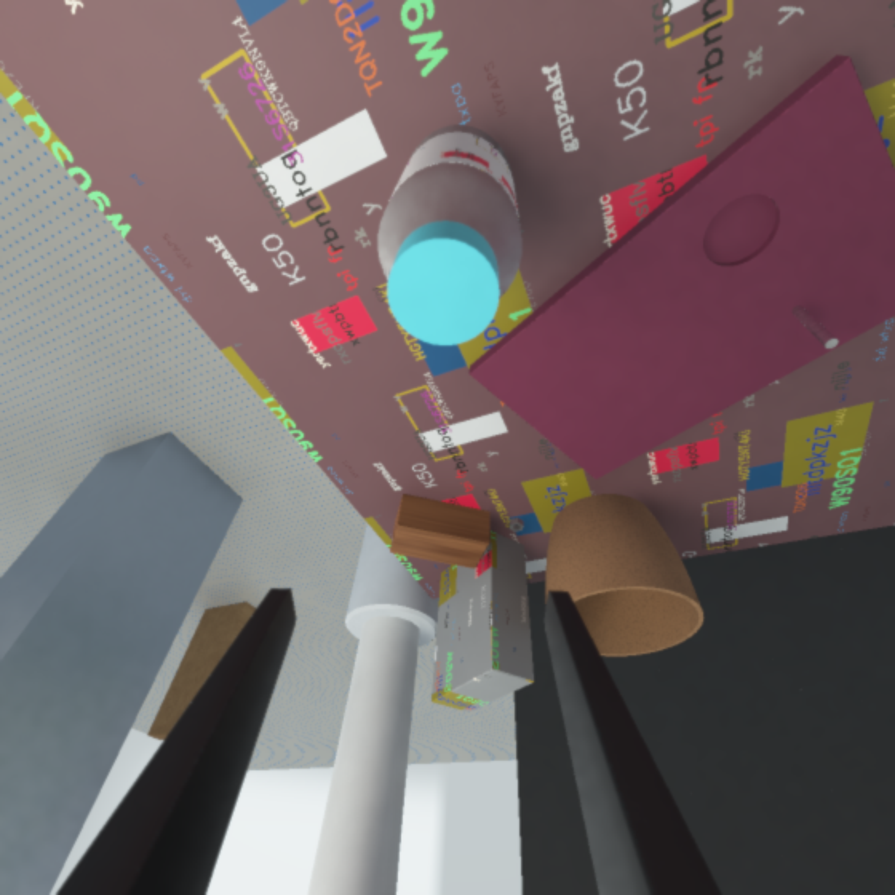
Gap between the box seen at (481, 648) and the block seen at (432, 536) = 0.5 centimetres
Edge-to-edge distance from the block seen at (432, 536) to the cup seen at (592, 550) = 4.2 centimetres
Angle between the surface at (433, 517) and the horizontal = 90 deg
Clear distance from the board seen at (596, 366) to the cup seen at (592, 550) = 2.2 centimetres
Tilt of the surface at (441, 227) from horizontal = 90 deg
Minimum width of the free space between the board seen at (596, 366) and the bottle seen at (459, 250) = 4.3 centimetres
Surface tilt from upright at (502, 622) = 0 deg
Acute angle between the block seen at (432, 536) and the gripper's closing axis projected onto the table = 14 deg
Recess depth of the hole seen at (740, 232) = 0.4 centimetres
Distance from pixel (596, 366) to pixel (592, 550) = 11.4 centimetres
